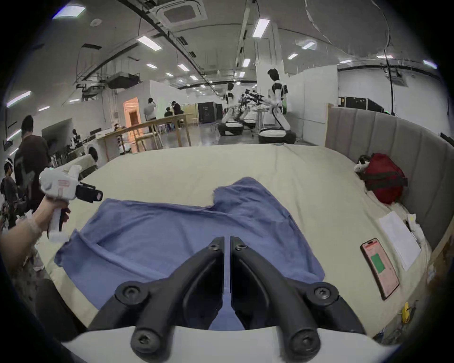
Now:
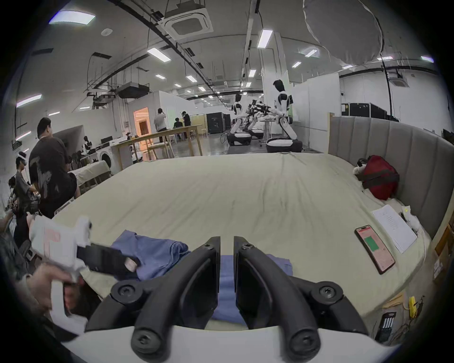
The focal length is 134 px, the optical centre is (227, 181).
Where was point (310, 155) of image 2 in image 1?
[306, 148]
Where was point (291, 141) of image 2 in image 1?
[284, 132]
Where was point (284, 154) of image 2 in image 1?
[278, 146]
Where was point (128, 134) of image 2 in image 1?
[116, 125]
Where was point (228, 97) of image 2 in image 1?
[220, 86]
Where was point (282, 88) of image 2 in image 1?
[277, 78]
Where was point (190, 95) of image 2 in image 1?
[182, 84]
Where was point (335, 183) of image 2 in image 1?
[336, 182]
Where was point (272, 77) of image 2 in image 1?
[267, 66]
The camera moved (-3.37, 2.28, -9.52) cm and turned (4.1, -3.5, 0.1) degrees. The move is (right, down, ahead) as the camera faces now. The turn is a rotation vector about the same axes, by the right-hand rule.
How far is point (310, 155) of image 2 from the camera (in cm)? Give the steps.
Same point in image 1: (306, 148)
Lens distortion: too large to triangulate
Depth by eye ≈ 92.9 cm
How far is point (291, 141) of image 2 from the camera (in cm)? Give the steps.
Same point in image 1: (284, 132)
Lens distortion: too large to triangulate
Depth by eye ≈ 228.1 cm
